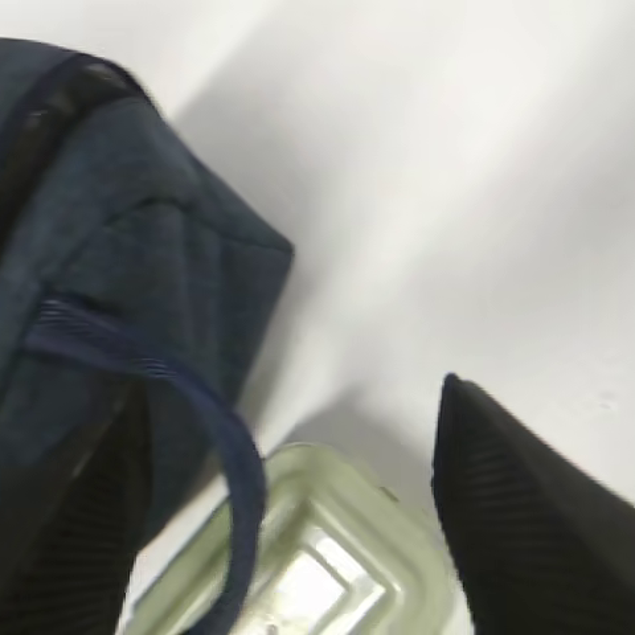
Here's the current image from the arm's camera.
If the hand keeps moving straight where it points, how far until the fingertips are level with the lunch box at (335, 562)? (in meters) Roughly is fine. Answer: 0.11
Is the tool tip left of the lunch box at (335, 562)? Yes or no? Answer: Yes
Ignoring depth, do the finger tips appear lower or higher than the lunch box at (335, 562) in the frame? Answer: Higher
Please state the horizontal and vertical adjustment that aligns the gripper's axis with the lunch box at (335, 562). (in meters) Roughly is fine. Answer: 0.02 right, 0.15 down
